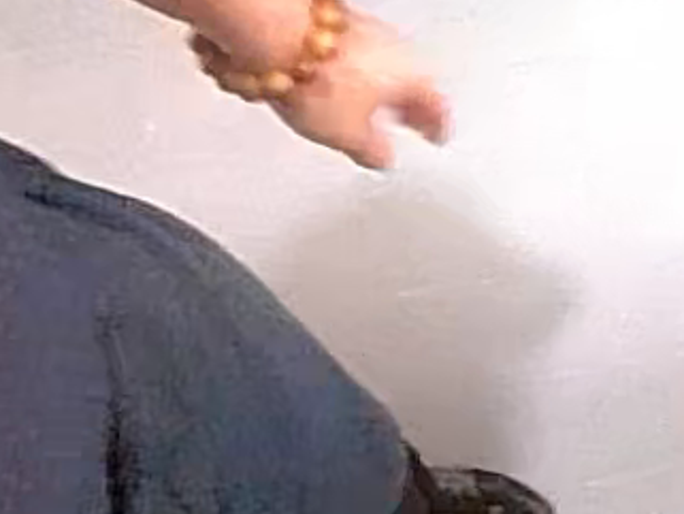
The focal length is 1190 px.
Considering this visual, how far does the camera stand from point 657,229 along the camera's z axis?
1.600 meters

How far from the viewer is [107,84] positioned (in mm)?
1731

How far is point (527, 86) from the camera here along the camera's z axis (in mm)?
1703

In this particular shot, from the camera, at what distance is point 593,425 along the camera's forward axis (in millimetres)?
1521

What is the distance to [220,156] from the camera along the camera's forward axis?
1.719 metres

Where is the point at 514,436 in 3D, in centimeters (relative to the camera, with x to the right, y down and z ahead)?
(22.5, 23.4, 153.9)

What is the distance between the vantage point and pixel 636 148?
5.424 ft

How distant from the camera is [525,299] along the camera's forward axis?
1.603 m

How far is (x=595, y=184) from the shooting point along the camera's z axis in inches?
64.52

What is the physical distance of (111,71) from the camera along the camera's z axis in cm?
173.2
